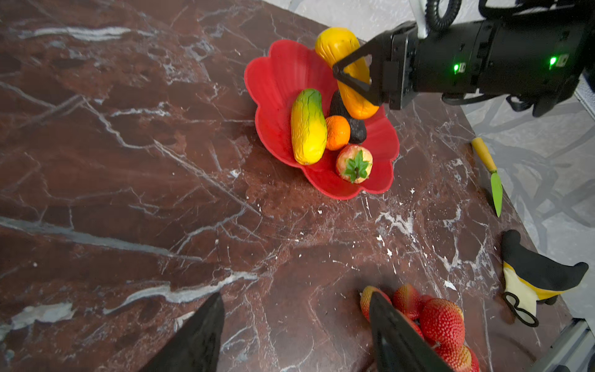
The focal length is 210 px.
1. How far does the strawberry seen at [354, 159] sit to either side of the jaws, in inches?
3.2 to the right
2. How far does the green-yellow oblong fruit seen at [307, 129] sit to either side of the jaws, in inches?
0.7 to the right
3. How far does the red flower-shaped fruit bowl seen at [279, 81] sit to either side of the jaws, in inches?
0.8 to the left
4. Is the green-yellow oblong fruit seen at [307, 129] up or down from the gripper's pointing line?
up
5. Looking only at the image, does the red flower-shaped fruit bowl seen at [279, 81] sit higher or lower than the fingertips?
Higher.
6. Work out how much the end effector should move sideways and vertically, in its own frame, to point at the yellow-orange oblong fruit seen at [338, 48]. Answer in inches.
2.2 to the right, then 4.5 up
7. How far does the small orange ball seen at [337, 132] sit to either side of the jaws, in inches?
2.5 to the right
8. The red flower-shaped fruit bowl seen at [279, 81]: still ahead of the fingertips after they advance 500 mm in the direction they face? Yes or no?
No.
